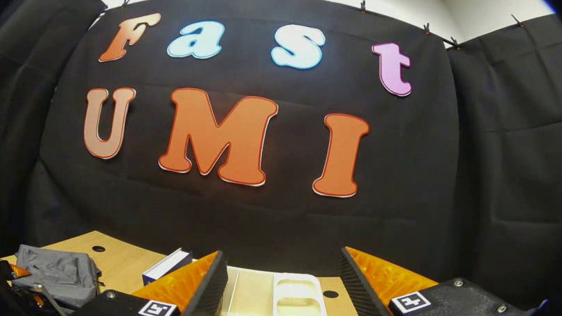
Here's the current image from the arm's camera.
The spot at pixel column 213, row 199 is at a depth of 67 cm.
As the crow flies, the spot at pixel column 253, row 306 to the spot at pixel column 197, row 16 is 109 cm.
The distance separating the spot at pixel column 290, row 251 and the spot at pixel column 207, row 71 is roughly 74 cm.
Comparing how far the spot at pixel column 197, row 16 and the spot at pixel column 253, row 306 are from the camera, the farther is the spot at pixel column 197, row 16.
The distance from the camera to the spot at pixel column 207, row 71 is 66 cm.
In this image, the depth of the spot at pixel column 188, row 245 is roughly 69 cm.
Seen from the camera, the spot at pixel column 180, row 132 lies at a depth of 65 cm.
